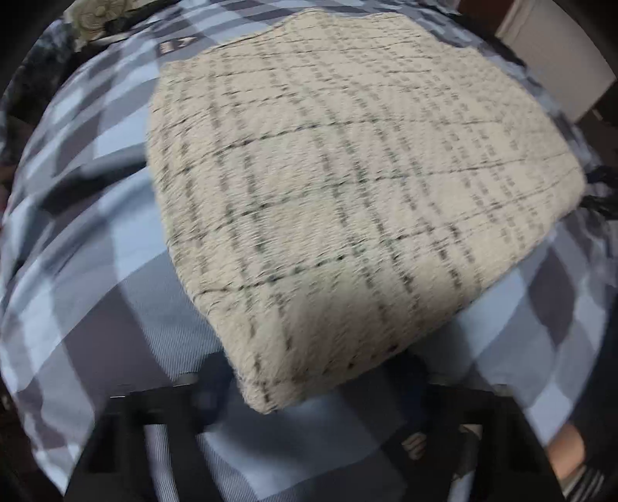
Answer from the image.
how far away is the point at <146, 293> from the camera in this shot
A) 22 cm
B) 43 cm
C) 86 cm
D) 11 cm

D

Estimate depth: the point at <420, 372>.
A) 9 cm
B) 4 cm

A

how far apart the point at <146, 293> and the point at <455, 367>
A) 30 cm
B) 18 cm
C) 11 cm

B

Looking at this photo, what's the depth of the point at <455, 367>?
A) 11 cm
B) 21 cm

A

